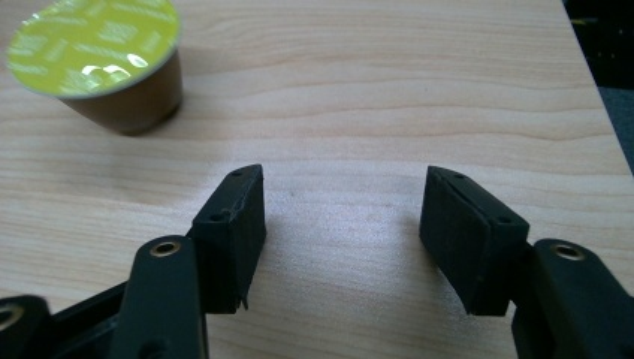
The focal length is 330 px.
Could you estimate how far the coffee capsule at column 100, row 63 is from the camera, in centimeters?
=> 9.8 cm
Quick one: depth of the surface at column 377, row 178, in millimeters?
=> 119 mm
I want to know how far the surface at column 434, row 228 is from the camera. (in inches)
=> 3.4 in
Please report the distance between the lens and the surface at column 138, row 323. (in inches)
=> 1.8 in
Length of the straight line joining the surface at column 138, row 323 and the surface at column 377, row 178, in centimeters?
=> 8.9 cm
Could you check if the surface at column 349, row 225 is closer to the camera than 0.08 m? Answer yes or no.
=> no
